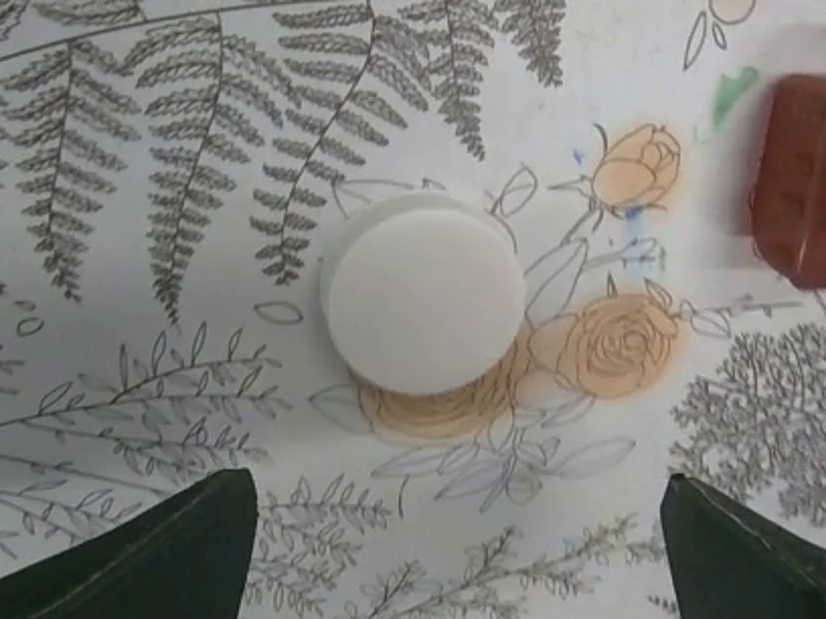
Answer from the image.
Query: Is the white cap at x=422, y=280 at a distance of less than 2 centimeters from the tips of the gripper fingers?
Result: no
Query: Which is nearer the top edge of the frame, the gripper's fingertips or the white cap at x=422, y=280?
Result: the white cap at x=422, y=280
